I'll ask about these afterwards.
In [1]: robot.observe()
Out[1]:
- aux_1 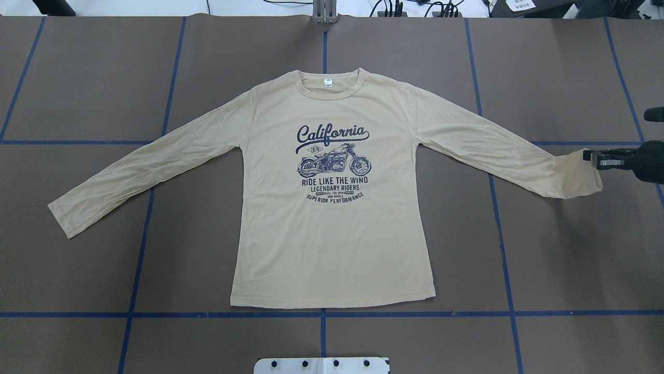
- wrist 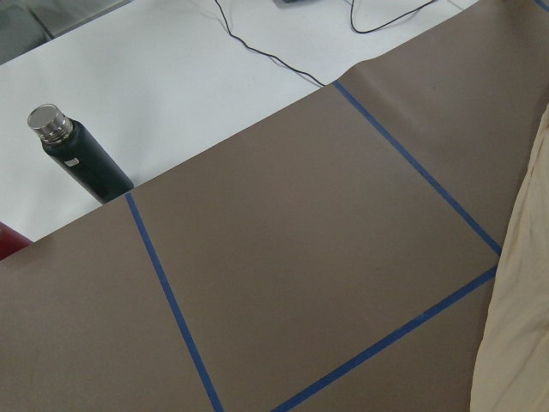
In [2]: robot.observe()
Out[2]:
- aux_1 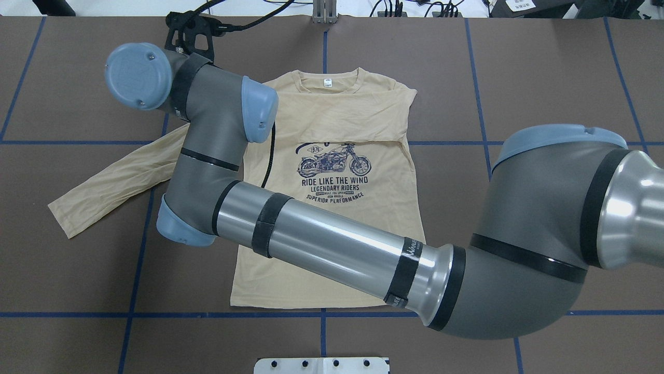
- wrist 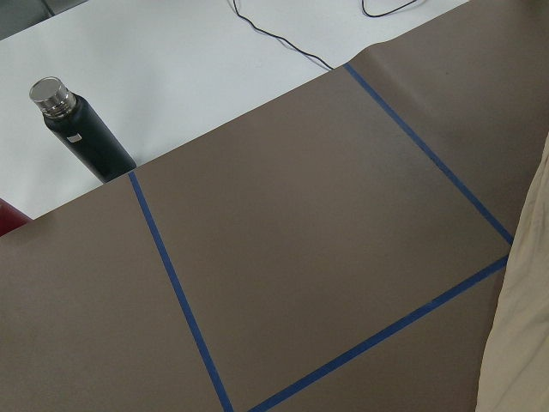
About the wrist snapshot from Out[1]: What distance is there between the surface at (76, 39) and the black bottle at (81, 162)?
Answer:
60.1 cm.
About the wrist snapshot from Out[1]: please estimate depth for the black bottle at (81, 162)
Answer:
63.7 cm.
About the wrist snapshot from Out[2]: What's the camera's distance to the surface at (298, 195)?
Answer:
57.7 cm.
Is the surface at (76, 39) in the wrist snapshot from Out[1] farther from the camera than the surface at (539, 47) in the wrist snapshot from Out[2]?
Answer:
Yes.
